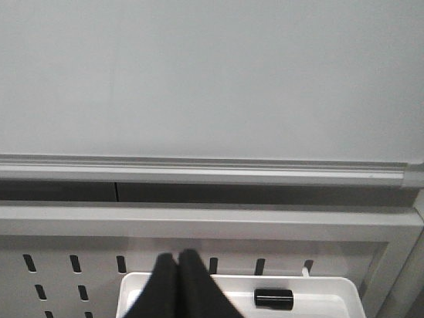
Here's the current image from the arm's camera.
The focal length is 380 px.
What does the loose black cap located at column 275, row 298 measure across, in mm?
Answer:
17 mm
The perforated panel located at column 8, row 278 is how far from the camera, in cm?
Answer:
35 cm
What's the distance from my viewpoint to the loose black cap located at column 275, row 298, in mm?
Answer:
323 mm
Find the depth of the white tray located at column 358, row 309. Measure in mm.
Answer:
312 mm
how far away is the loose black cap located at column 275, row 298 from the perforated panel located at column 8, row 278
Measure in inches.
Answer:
9 in
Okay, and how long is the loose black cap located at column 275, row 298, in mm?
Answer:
32 mm
